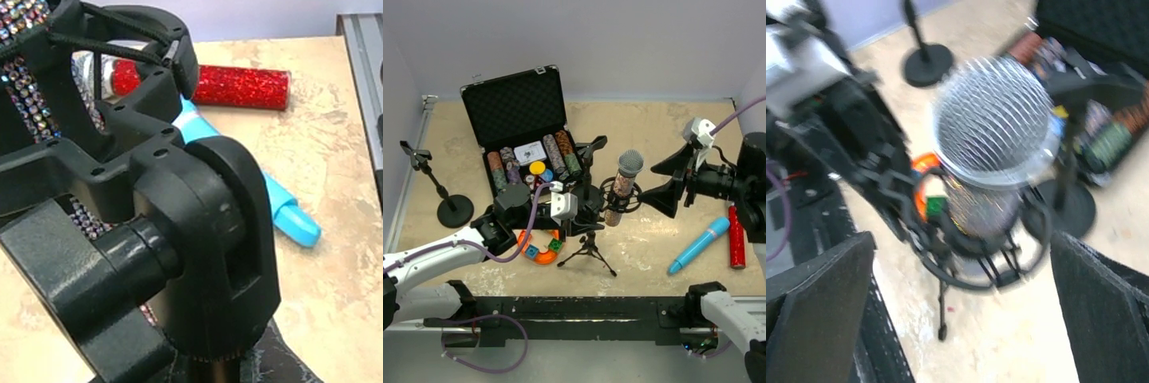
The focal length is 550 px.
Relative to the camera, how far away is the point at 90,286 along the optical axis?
77mm

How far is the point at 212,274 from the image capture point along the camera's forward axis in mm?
83

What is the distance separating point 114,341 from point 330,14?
66.1 centimetres

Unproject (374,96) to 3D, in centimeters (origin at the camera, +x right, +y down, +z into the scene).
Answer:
(19.3, -9.9, 56.0)

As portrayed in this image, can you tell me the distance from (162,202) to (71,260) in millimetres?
16

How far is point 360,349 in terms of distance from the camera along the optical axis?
37.3 cm

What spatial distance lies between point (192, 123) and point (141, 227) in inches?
17.02

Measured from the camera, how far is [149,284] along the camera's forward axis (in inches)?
3.17

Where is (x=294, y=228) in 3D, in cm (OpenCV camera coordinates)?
(8.4, 3.0, 43.2)

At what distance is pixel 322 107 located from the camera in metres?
0.563

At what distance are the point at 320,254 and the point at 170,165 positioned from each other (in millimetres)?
371

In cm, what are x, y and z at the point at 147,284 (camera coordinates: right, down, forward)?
(-0.6, 1.4, 8.0)

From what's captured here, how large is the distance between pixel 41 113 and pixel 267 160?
0.405 meters

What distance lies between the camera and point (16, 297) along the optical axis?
44.9cm

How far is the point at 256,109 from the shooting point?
57.3 cm

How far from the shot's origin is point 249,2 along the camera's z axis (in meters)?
0.665

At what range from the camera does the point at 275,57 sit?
0.634m

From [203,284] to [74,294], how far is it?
19 millimetres
